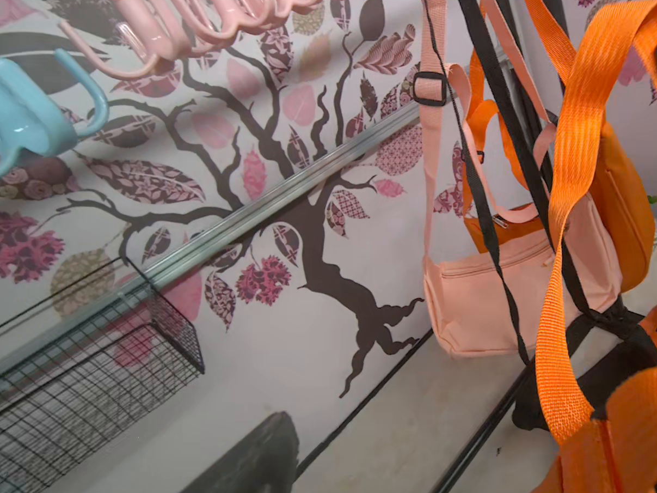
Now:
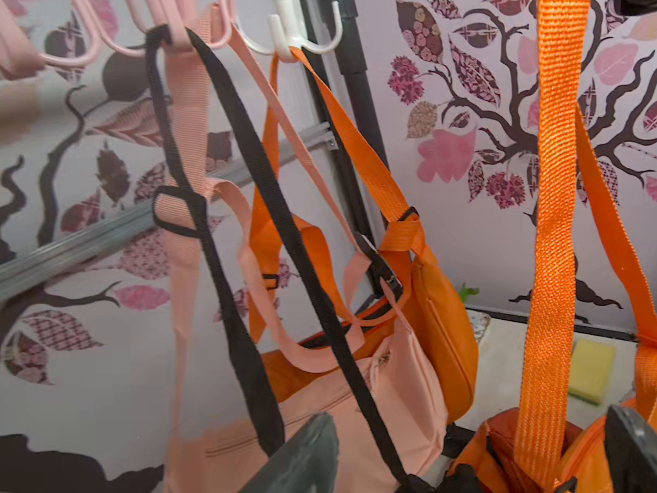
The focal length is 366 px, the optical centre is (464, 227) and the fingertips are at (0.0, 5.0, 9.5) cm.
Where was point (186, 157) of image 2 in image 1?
[433, 45]
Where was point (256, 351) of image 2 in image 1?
[481, 190]
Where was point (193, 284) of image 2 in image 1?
[437, 141]
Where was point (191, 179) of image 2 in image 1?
[437, 64]
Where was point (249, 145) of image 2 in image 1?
[475, 24]
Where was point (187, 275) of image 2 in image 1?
[433, 135]
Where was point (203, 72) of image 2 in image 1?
out of view
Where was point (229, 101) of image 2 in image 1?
out of view
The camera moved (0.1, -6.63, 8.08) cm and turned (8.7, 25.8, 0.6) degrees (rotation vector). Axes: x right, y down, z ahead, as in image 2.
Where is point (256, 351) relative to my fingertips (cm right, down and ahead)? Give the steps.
In image 1: (481, 190)
Lens distortion: small, but non-square pixels can throw off triangulation
Depth ~ 24.6 cm
Right of the camera ~ -14.1 cm
Down from the camera ~ 7.8 cm
Offset = (right, down, depth) - fingertips = (-14.1, 7.8, 24.6) - (0.0, 5.0, 9.5) = (-14.1, 2.8, 15.1) cm
Between the fingers? no
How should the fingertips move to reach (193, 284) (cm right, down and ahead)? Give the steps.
In image 1: (437, 141)
Lens distortion: small, but non-square pixels can throw off triangulation
Depth ~ 27.1 cm
Right of the camera ~ -20.2 cm
Down from the camera ~ 4.0 cm
Offset = (right, down, depth) - fingertips = (-20.2, 4.0, 27.1) - (0.0, 5.0, 9.5) = (-20.2, -1.0, 17.6) cm
Between the fingers? no
